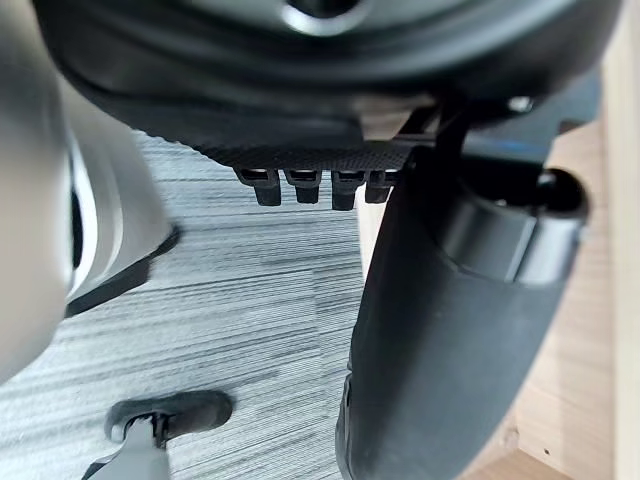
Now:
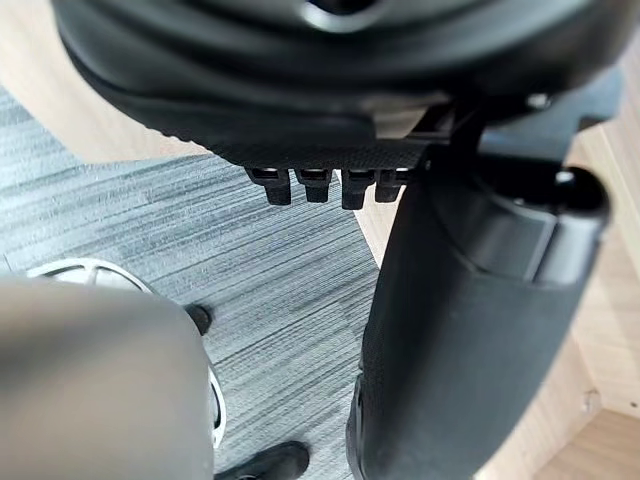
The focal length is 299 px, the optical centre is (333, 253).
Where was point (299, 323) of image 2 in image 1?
[266, 278]
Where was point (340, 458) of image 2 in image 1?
[263, 422]
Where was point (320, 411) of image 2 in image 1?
[258, 370]
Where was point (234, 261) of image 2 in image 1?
[222, 192]
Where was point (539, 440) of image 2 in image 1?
hidden
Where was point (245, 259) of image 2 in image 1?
[234, 195]
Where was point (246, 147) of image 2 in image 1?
on the gripper
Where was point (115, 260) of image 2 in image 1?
hidden
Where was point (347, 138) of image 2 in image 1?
on the gripper
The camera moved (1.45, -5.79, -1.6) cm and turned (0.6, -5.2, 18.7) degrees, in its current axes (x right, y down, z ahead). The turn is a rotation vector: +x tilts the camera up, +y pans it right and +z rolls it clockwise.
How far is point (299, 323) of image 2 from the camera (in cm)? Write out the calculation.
Match in image 1: (266, 278)
Lens distortion: small
Without the rotation = (266, 278) rotated by (-0.6, 5.2, -18.7) degrees = (305, 296)
Disparity in y = 296 - 323 = -27 px
Pixels from centre = 296 - 253 = 43 px
Depth = (focal length × move down - pixels from centre × move ahead) / disparity = (299 × (-5.79) - 43 × (-1.6)) / (-27) = (-1731.21 - (-68.8)) / (-27) = -1662.41 / (-27) = 61.6 cm
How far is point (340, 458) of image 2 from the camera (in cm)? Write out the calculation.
Match in image 1: (263, 422)
Lens distortion: small
Without the rotation = (263, 422) rotated by (-0.6, 5.2, -18.7) degrees = (348, 434)
Disparity in y = 434 - 458 = -24 px
Pixels from centre = 434 - 253 = 181 px
Depth = (focal length × move down - pixels from centre × move ahead) / disparity = (299 × (-5.79) - 181 × (-1.6)) / (-24) = (-1731.21 - (-289.6)) / (-24) = -1441.61 / (-24) = 60.1 cm
